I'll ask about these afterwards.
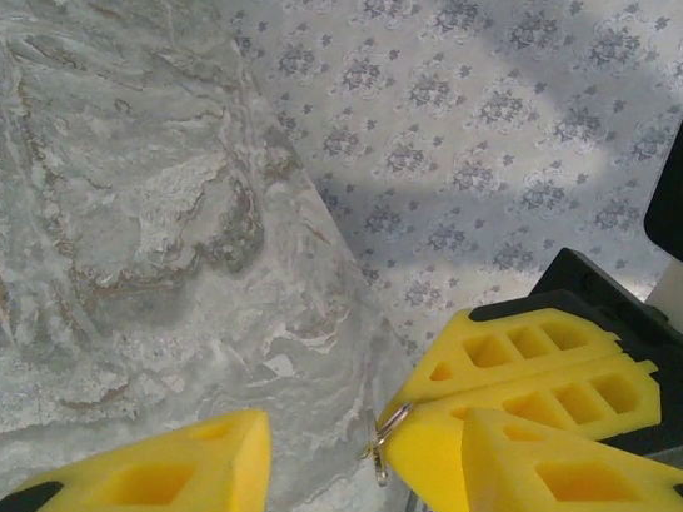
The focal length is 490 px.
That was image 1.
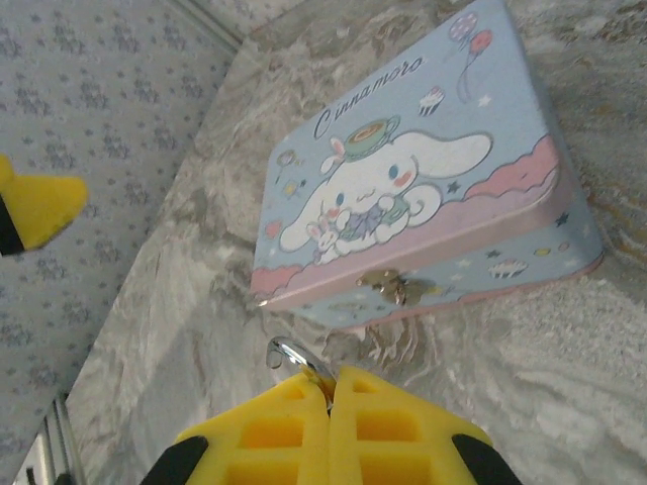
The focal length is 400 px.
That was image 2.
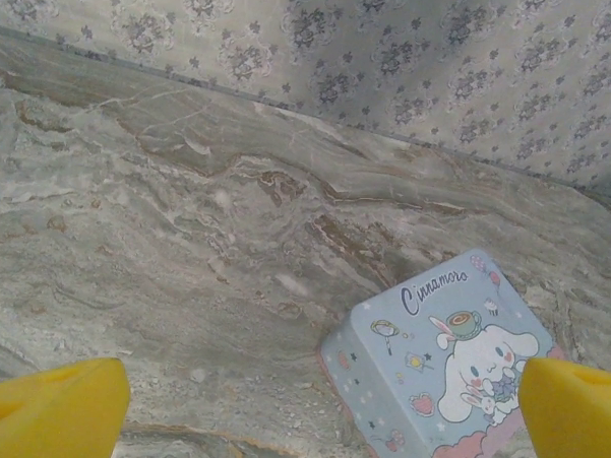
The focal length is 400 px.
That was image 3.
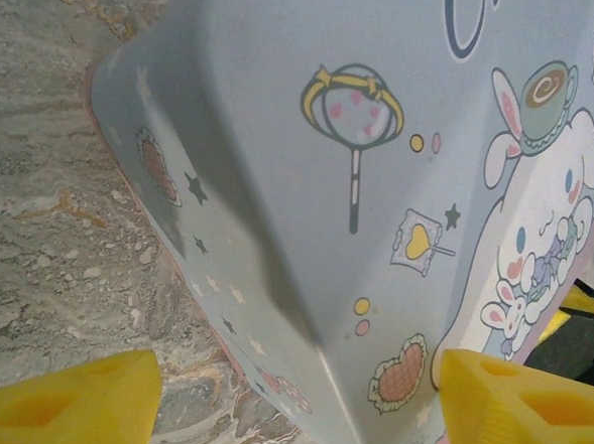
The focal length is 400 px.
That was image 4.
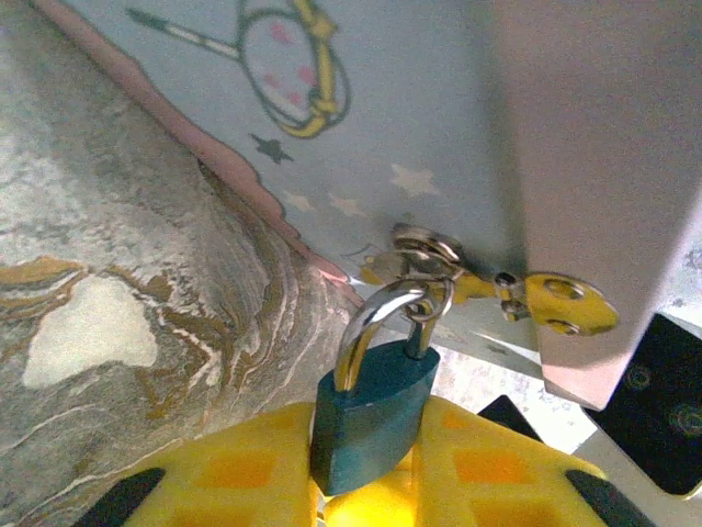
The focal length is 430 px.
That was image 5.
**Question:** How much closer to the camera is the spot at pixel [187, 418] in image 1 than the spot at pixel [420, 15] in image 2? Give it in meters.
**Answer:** 0.06

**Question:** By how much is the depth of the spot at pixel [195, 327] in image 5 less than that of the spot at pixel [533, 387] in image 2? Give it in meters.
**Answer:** 0.09

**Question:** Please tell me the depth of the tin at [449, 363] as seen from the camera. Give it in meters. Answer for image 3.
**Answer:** 0.29

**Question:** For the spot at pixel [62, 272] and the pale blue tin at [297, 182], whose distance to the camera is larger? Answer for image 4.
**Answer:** spot at pixel [62, 272]

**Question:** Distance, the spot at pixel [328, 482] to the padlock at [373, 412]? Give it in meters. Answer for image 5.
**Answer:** 0.02

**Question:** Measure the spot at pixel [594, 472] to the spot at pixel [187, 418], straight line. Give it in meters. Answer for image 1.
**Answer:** 0.28

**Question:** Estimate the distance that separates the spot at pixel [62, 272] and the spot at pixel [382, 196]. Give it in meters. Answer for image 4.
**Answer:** 0.09

